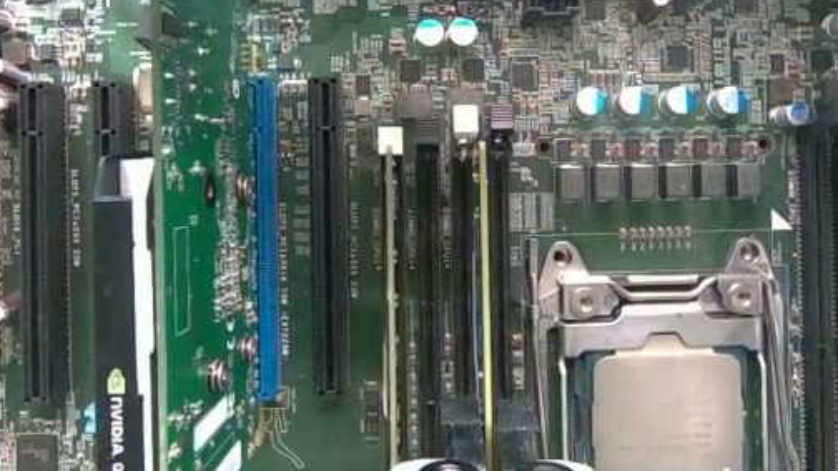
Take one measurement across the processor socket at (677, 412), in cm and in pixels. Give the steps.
Actual size: about 4.4 cm
Edges: (590, 416), (743, 409)
Apparent size = sqrt((743 - 590)^2 + (416 - 409)^2) = 153 px
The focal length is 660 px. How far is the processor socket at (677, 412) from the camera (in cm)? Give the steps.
Distance from the camera = focal length * actual size / apparent size = 660 * 4.4 / 153 = 19.0 cm
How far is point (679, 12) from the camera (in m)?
0.197
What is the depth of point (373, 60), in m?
0.194
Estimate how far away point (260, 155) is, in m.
0.184
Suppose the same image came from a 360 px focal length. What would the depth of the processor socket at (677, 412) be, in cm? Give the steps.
Distance from the camera = focal length * actual size / apparent size = 360 * 4.4 / 153 = 10.4 cm
